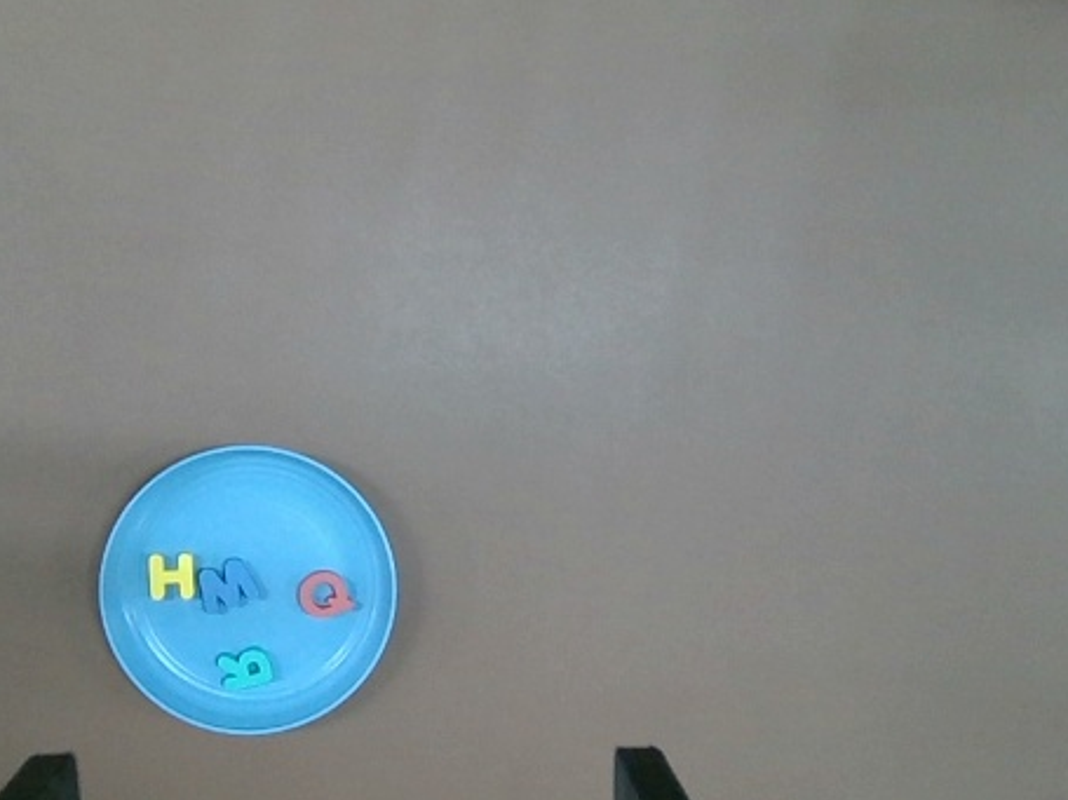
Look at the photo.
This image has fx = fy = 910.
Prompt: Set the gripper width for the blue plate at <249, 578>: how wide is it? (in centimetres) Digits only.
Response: 19.8

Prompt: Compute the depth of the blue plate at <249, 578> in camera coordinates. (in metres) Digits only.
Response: 0.622

